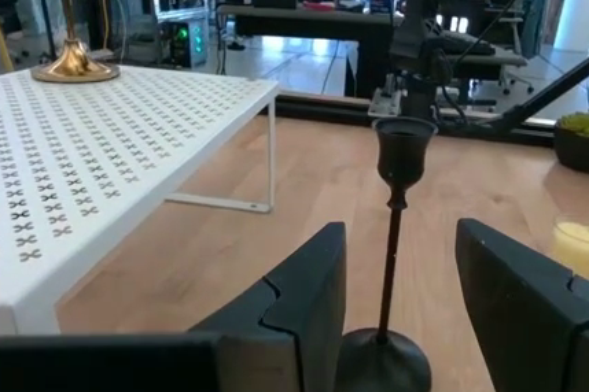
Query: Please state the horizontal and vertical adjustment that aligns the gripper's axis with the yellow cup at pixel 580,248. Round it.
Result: Shift 18 centimeters to the right and 15 centimeters down.
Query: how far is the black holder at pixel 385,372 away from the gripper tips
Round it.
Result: 20 centimeters.
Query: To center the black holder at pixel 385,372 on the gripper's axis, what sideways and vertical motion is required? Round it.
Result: Right: 1 centimeter and down: 16 centimeters.
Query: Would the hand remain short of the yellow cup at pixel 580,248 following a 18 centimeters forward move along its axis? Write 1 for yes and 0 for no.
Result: 1
